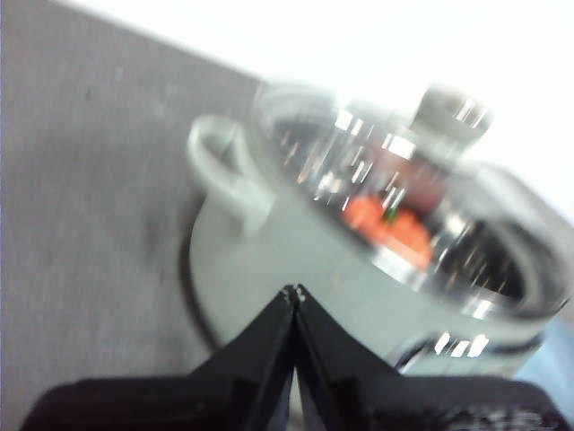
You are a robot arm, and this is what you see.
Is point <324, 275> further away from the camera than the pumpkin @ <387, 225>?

No.

